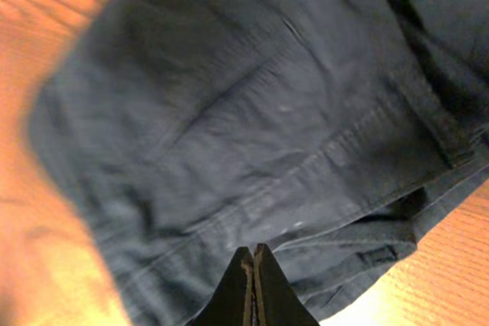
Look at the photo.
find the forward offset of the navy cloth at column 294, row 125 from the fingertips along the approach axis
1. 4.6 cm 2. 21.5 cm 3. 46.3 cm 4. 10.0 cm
4.
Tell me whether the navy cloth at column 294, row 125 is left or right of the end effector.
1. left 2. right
2.
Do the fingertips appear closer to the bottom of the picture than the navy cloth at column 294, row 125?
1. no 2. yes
2.
